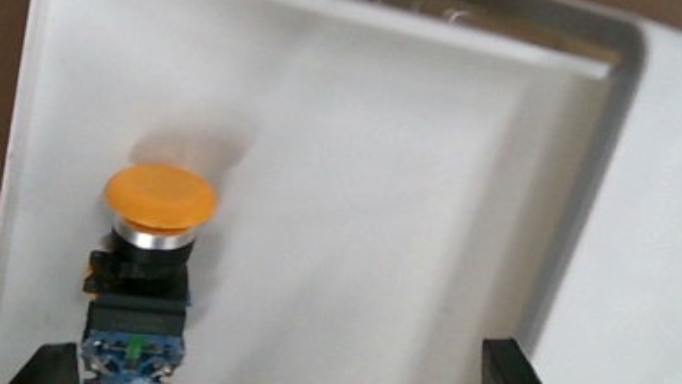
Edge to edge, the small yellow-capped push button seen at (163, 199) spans four centimetres.
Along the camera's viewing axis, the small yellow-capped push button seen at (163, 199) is twenty-four centimetres out.
